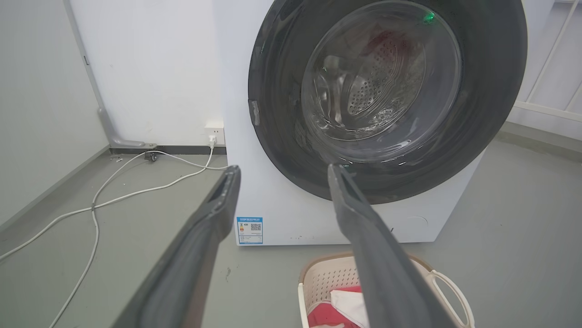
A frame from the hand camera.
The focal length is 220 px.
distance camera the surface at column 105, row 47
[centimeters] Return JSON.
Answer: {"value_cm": 93.1}
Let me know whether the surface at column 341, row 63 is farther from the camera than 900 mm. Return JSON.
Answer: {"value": false}
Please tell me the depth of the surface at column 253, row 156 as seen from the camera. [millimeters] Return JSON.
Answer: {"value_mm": 509}
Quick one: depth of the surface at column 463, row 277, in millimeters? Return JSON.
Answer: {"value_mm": 630}
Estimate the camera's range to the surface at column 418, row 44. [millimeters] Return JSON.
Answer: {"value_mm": 421}
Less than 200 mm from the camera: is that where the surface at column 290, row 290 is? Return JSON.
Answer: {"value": false}
